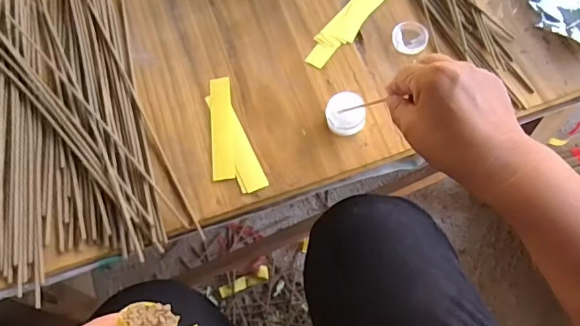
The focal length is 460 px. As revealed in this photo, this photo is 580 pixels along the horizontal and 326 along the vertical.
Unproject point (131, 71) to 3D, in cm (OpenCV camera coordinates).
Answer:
(-15.9, -9.3, 48.8)

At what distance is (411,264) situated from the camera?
1.286 feet

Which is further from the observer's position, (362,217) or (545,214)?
(362,217)

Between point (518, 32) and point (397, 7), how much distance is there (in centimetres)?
13.3

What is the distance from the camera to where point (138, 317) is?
196 millimetres

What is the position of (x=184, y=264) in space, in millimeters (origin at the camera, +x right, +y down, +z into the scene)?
(-183, 178, 844)

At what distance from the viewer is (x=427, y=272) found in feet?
1.28

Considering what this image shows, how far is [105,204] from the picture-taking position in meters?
0.42

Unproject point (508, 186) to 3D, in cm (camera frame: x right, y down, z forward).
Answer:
(13.2, 1.5, 26.3)

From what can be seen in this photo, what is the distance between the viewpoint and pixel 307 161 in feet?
1.42

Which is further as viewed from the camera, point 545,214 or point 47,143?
point 47,143

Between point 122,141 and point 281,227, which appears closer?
point 122,141

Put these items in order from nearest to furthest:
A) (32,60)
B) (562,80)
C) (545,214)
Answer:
(545,214) → (562,80) → (32,60)

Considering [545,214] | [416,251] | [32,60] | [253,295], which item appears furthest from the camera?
[253,295]

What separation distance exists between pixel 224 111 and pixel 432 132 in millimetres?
236

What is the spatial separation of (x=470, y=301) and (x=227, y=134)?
0.27 m

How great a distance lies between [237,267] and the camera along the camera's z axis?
2.714ft

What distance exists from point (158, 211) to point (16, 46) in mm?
245

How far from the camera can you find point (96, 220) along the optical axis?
42.1 centimetres

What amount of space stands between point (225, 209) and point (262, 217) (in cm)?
45.7

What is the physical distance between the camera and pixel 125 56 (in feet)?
1.62

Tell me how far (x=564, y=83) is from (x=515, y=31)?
0.08 metres

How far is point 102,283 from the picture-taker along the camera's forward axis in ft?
2.79
